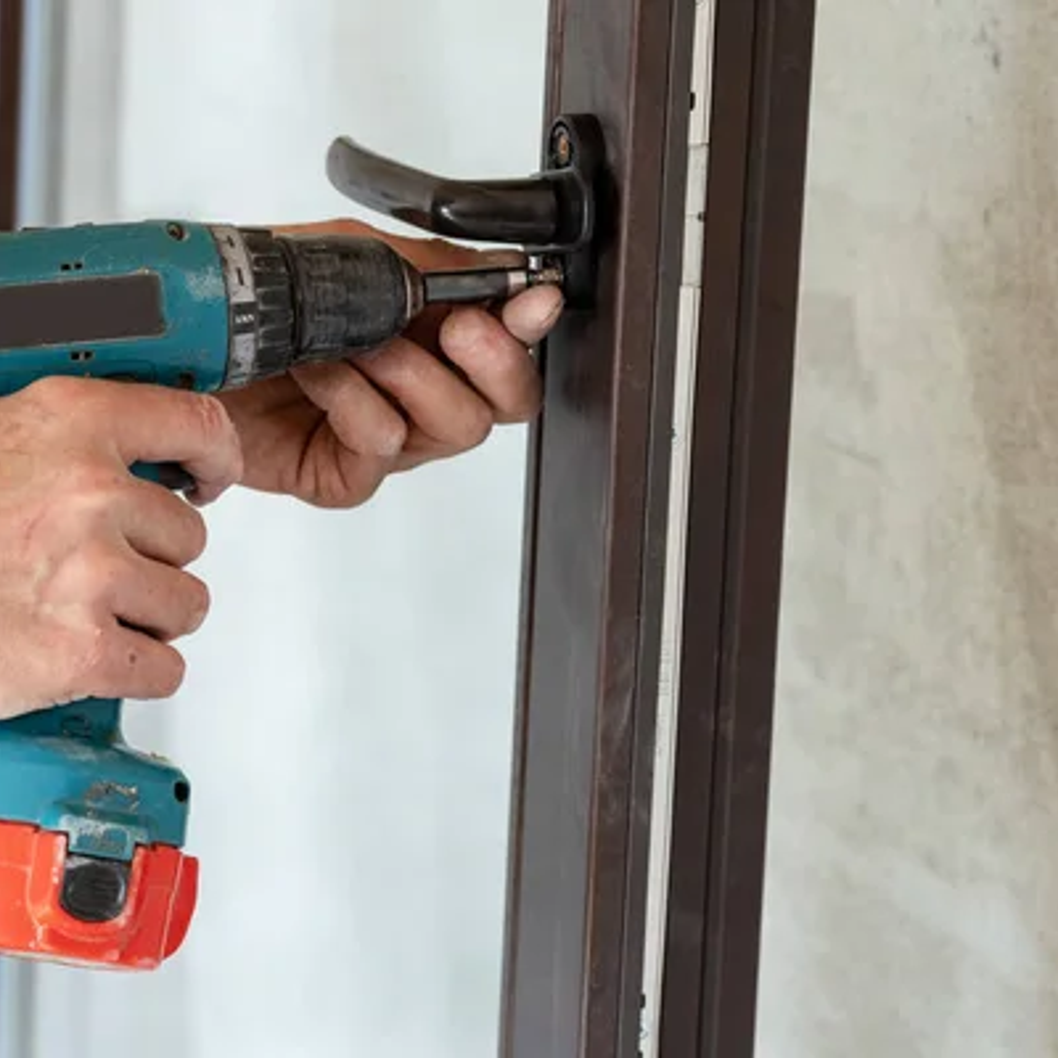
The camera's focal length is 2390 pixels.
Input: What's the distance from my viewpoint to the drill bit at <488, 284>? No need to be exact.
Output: Roughly 88cm.
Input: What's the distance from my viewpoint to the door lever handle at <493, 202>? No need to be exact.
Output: Roughly 84cm.
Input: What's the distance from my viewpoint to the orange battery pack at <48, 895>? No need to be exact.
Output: Roughly 85cm.
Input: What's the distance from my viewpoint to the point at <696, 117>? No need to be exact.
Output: Roughly 80cm.
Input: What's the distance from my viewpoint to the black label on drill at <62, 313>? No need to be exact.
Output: Roughly 84cm.
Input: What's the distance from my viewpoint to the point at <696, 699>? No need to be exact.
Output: Roughly 82cm.
